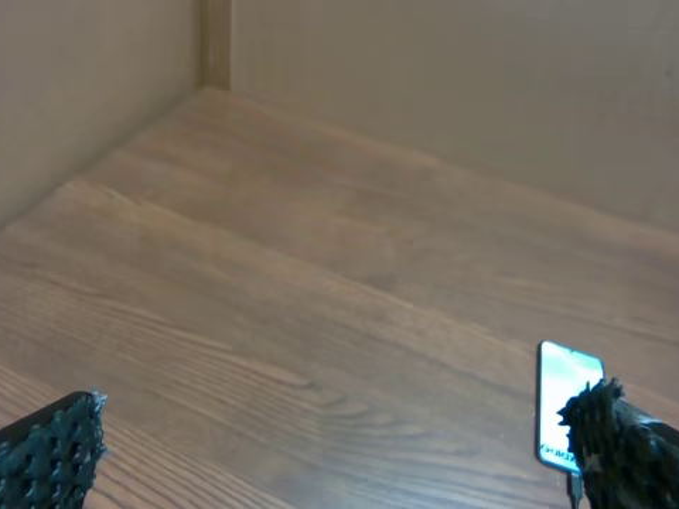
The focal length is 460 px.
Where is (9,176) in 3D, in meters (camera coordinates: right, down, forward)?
(-0.432, -0.103, 0.581)

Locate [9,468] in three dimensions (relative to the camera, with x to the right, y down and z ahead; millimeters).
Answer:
(-51, 33, 69)

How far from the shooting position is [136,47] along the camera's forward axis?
28.96 inches

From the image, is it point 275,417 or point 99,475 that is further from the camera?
point 275,417

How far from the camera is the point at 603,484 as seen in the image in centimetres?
7.9

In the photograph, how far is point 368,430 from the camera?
47.1 centimetres

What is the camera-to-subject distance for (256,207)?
69.1cm

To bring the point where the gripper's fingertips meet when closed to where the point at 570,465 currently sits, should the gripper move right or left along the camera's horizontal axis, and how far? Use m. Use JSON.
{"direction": "right", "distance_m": 0.049}

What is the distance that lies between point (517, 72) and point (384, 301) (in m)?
0.442

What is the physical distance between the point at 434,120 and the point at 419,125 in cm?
2.9

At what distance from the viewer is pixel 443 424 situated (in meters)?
0.487

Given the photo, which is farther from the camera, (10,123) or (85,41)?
(85,41)

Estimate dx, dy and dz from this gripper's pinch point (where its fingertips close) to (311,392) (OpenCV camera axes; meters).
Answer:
(-0.026, 0.113, 0.395)

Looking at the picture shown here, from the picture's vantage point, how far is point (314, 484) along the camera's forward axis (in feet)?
1.394

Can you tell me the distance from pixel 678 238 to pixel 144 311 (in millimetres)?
850

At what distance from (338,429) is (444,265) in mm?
295

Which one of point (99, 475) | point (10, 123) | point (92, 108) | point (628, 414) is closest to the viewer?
point (628, 414)

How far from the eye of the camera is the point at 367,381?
1.674ft

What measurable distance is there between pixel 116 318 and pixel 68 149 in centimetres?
31.0

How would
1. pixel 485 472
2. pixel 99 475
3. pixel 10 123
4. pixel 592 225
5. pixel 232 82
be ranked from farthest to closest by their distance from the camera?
pixel 232 82 > pixel 592 225 > pixel 10 123 > pixel 485 472 > pixel 99 475

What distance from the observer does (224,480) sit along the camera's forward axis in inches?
16.34

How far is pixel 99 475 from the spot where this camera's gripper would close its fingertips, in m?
0.406

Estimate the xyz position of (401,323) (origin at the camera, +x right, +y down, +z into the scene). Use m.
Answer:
(0.076, 0.085, 0.574)

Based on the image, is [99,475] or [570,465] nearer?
[570,465]

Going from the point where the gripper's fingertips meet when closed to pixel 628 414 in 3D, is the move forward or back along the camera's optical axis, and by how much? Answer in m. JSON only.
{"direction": "back", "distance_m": 0.017}

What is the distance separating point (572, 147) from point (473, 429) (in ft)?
1.739

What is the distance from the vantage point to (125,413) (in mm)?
443
